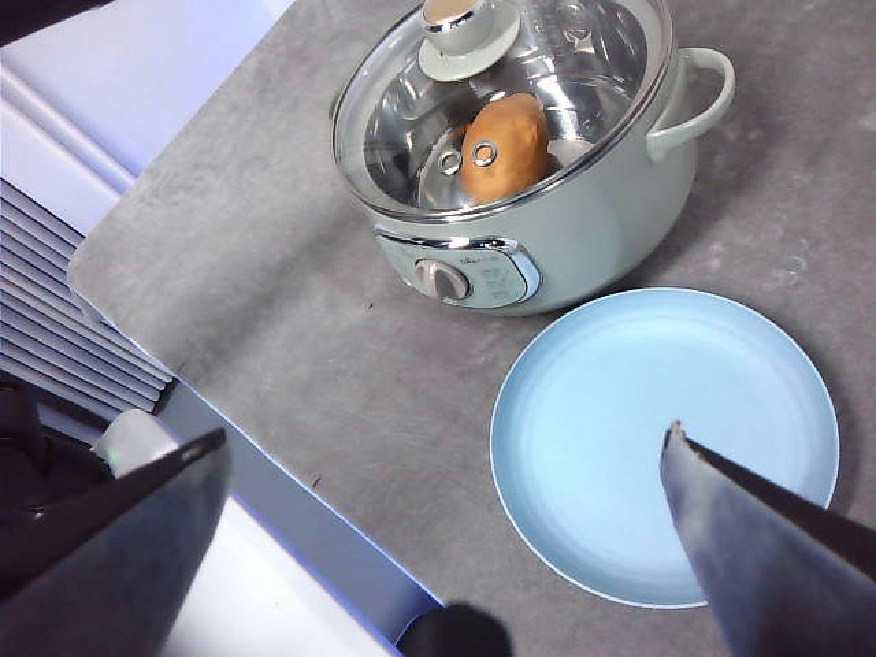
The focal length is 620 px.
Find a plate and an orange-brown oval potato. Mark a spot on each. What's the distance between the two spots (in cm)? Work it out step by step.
Plate: at (637, 362), depth ~ 41.7 cm
Orange-brown oval potato: at (512, 122), depth ~ 43.3 cm
Offset across the image ~ 18.6 cm
Depth offset = 43.3 - 41.7 = 1.6 cm
Distance = sqrt(offset across the image**2 + depth offset**2) = sqrt(18.6**2 + 1.6**2) = 18.7 cm
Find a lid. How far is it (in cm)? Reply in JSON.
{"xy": [567, 71], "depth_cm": 49.0}
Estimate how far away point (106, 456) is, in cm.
58.4
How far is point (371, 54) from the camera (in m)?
0.481
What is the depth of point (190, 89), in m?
1.411
